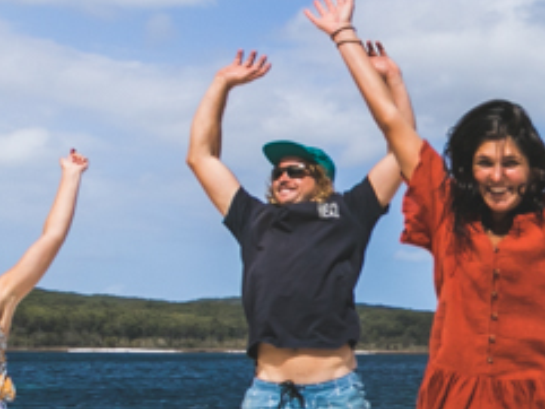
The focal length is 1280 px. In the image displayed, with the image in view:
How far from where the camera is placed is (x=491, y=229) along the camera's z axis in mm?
3479

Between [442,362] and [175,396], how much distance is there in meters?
71.8

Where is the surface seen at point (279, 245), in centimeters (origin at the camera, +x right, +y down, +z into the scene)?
(3, 16, 510)

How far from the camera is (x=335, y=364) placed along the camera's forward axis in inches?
198

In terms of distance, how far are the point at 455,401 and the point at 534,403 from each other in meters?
0.21

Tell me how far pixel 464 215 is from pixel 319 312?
157 cm

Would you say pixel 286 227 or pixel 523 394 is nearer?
pixel 523 394

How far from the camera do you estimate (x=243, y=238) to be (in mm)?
5318

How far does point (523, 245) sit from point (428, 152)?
0.40 metres

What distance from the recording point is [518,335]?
11.1 ft

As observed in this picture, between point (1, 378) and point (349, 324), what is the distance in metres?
1.54

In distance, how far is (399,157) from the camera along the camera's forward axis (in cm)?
368

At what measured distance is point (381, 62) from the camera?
458 centimetres

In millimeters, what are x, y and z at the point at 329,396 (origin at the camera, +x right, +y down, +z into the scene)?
(218, 734, 4951)

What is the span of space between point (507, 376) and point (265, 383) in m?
1.77

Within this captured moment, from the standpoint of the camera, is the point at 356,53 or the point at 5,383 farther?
the point at 5,383

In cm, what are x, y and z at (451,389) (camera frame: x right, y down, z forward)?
(48, 51, 347)

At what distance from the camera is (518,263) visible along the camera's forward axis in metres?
3.38

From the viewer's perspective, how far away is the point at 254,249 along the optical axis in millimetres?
5210

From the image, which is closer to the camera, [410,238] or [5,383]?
[410,238]

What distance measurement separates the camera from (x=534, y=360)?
3407 mm
